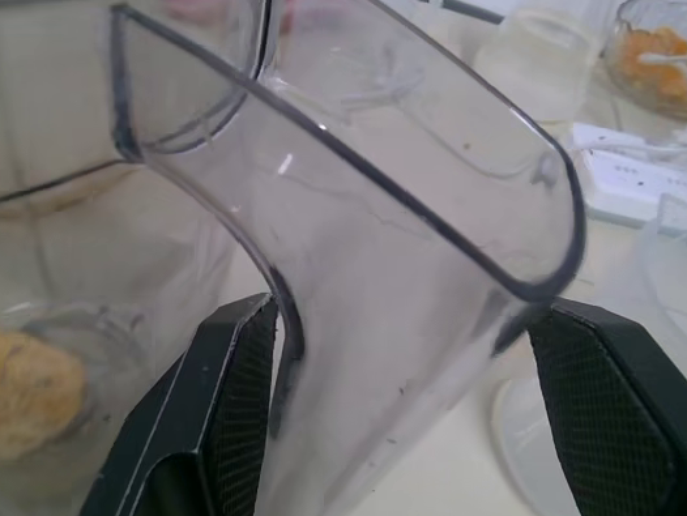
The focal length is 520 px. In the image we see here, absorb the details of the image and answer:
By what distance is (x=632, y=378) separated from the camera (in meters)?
0.07

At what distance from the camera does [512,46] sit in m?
0.44

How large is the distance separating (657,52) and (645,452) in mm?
587

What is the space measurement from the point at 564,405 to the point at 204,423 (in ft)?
0.19

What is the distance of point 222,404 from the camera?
63 millimetres

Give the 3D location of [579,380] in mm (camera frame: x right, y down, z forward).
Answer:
(36, 19, 79)

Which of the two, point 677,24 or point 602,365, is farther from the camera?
point 677,24

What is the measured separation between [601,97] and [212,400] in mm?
538

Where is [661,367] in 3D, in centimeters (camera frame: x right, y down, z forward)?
(4.2, 1.5, 6.9)

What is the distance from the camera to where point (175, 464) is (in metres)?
0.06

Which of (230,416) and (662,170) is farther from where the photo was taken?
(662,170)

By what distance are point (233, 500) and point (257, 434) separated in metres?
0.01

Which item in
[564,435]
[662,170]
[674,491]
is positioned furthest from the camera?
[662,170]

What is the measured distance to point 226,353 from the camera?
69 millimetres

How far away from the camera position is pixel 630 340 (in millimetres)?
74

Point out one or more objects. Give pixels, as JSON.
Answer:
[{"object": "jar handle", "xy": [401, 222]}]

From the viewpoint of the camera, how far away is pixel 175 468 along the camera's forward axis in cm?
5.6

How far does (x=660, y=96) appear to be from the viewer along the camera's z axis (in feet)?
1.70
